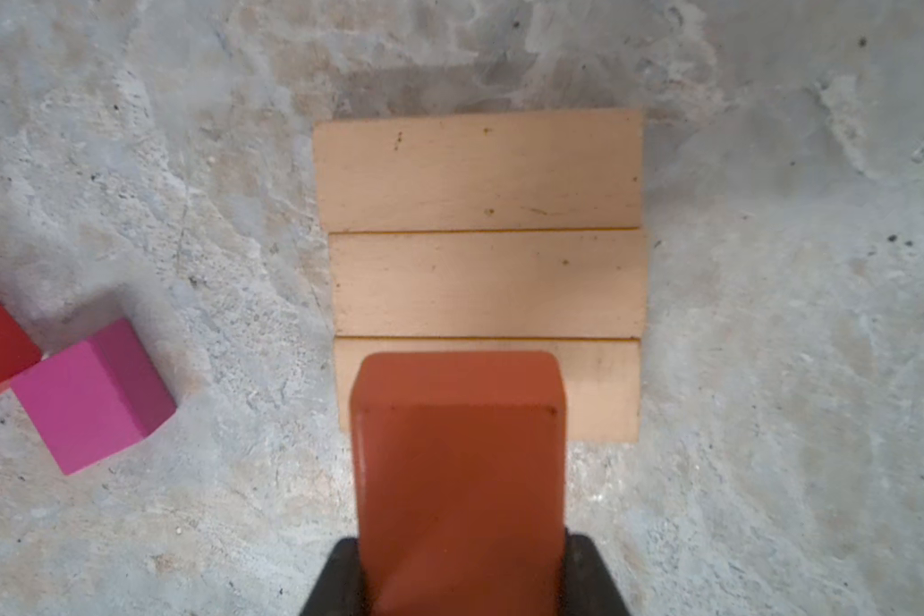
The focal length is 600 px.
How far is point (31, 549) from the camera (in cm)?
19.2
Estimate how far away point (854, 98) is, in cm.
13.8
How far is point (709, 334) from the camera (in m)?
0.153
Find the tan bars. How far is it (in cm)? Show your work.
Pixel: (485, 226)
Endpoints: (315, 174), (643, 168)
Size in pixels = sqrt((643 - 315)**2 + (174 - 168)**2) = 328 px
Real size ~ 7.5 cm
Distance from the camera = focal length * real size / size in pixels = 600 * 7.5 / 328 = 13.7 cm
